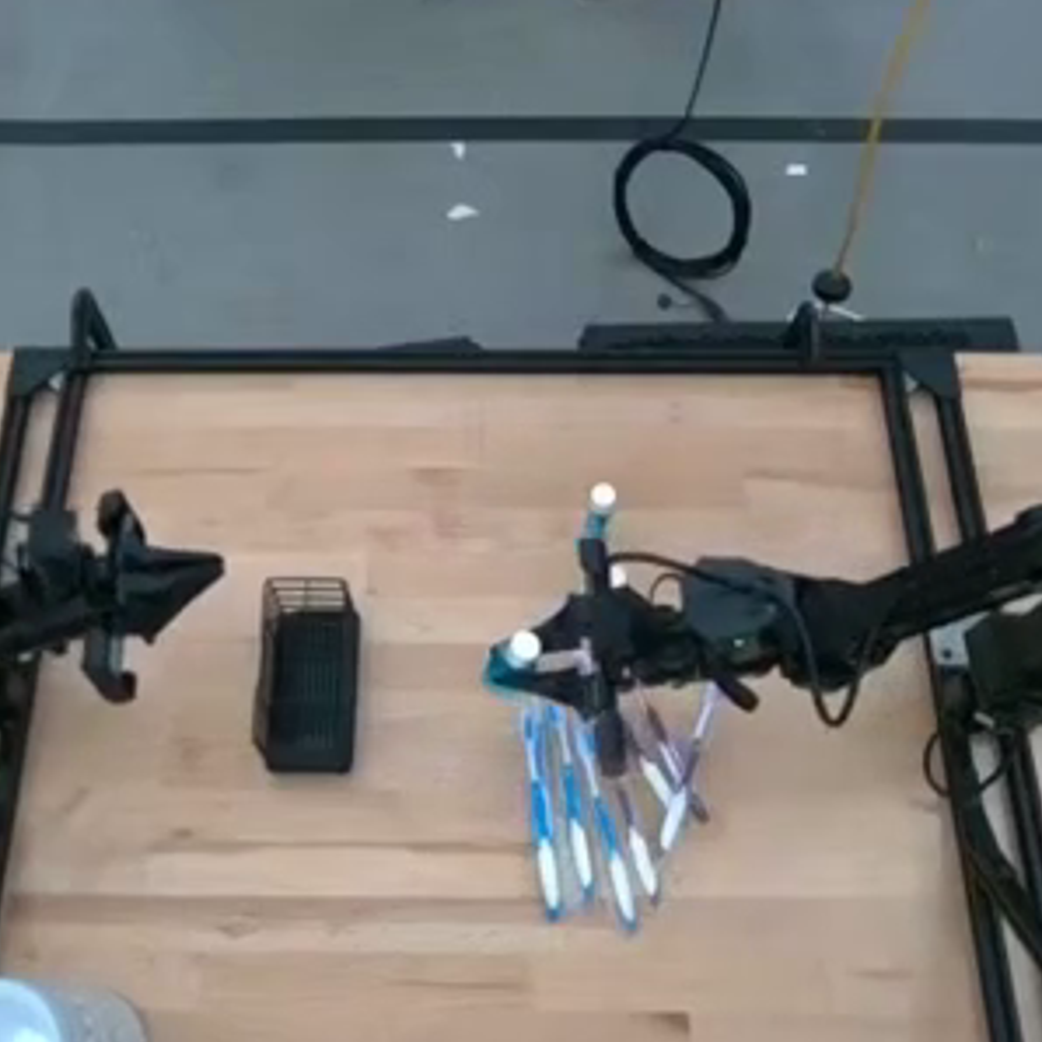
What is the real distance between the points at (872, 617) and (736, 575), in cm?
10.9
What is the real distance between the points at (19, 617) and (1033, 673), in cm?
78.0
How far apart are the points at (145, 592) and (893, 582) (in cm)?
53.8
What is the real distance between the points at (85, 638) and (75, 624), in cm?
4.9
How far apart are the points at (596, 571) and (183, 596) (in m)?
0.313
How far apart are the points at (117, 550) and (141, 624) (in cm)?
7.9
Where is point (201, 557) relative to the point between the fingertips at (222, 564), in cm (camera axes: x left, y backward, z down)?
1.6, 0.1, -0.5
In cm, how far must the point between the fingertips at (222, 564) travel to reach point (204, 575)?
1.7
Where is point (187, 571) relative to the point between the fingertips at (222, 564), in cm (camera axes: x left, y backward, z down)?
2.4, 1.1, 0.5
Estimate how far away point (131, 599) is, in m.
0.817
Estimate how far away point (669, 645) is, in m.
0.819
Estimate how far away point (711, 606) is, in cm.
75.3
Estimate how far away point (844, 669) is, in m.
0.816
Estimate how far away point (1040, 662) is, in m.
0.857
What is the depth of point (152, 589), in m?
0.828
